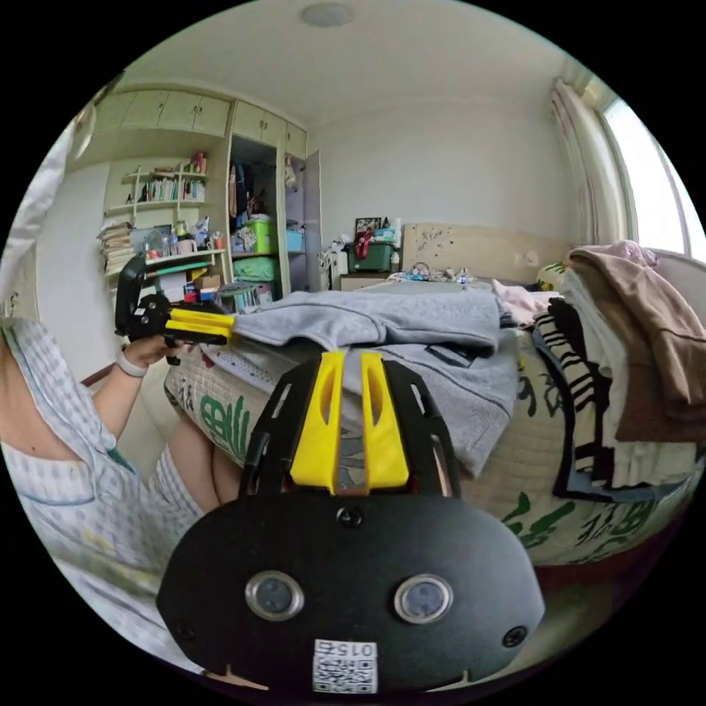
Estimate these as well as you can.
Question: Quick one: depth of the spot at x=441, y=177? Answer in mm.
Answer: Approximately 1890 mm

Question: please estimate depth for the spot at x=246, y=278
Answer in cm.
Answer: Approximately 231.3 cm

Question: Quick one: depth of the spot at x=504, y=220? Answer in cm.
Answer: Approximately 178.9 cm

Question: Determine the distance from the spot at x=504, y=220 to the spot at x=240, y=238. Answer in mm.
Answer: Approximately 3255 mm

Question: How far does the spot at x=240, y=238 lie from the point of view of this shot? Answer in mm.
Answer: Approximately 2085 mm

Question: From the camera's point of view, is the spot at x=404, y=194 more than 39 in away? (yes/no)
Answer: Yes

